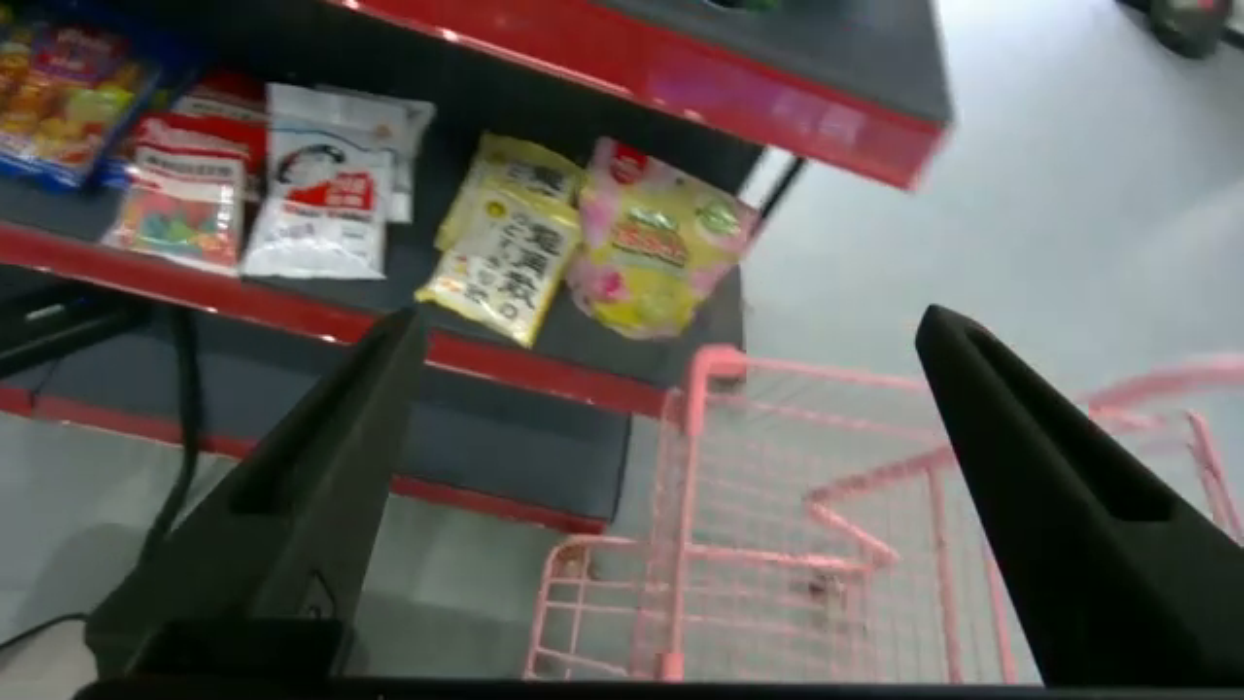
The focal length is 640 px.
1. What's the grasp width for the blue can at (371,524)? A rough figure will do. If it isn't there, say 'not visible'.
not visible
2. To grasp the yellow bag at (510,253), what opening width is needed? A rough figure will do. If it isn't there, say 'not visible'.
12 centimeters
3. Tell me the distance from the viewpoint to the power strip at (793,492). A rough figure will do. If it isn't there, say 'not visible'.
not visible
